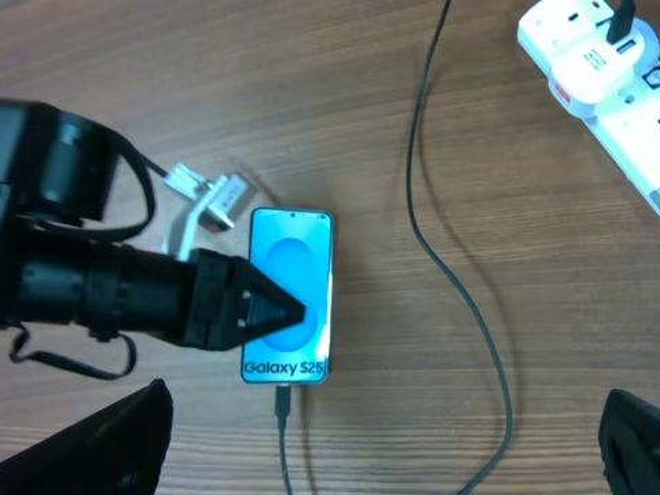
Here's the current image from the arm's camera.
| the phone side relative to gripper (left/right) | left |
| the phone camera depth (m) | 0.356 |
